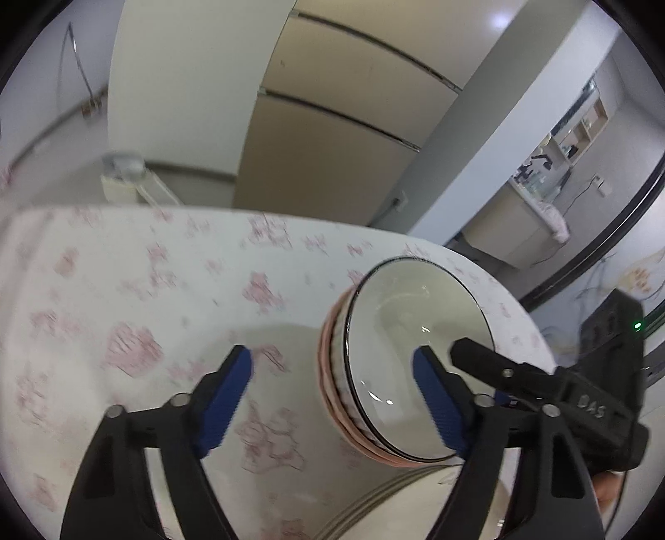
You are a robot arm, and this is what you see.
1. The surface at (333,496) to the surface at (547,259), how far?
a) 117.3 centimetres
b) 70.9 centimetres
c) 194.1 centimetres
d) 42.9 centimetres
c)
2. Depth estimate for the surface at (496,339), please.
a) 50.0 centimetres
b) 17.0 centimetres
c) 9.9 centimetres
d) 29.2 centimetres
d)
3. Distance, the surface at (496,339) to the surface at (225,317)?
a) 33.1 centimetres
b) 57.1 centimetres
a)
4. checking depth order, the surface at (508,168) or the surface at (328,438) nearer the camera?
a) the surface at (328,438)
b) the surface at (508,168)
a)
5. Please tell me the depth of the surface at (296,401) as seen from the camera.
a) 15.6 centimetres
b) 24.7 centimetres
a)
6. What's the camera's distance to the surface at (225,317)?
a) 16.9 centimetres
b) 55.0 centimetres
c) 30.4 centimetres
a)
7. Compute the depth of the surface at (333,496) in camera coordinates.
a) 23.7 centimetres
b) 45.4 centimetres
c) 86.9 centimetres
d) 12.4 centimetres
d)
